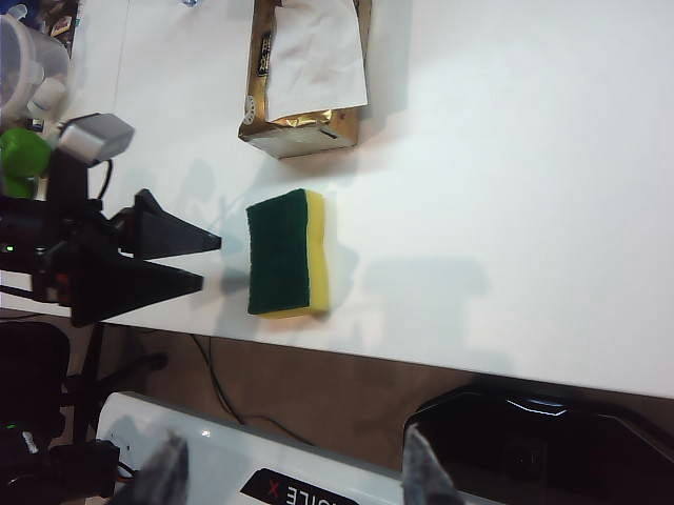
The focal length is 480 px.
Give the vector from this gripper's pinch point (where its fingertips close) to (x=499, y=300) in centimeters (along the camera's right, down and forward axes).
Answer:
(11.3, -0.4, 22.4)

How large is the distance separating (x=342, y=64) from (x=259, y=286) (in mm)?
196

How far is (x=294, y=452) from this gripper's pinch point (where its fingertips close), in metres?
0.346

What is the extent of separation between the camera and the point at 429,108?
1.231 ft

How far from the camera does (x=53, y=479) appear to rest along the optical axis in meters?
0.475

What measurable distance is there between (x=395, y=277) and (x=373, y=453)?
0.992 meters

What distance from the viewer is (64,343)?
184.5 cm

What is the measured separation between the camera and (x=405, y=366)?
1.212m

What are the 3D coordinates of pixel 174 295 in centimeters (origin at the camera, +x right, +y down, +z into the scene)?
(-12.6, 3.3, 35.8)

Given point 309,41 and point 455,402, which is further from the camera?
point 455,402

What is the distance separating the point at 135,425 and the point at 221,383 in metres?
1.101

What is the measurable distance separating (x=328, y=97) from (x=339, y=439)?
3.653 feet

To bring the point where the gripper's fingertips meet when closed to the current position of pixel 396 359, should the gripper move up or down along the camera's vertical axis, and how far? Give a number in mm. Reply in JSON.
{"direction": "down", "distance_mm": 45}

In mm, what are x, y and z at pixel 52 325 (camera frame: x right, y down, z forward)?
(-1126, 290, 1862)

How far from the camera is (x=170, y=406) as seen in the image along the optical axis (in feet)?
1.756

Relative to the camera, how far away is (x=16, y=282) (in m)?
0.826

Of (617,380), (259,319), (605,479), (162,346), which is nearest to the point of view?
(617,380)

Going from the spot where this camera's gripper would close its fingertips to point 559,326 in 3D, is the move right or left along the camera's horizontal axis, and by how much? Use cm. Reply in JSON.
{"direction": "right", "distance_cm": 14.2}

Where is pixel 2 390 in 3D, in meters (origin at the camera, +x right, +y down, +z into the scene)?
(-1.106, 0.456, 1.555)

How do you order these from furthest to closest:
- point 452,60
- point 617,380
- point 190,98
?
point 190,98
point 452,60
point 617,380

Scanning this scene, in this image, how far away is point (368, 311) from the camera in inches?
15.06

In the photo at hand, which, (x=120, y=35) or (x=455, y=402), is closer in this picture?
(x=120, y=35)

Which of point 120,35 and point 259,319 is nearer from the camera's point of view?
point 259,319

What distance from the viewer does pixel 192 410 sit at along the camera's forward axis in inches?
20.84

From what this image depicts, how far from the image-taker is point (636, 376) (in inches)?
10.53

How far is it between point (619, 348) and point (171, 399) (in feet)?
5.786

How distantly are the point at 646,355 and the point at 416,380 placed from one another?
3.140ft
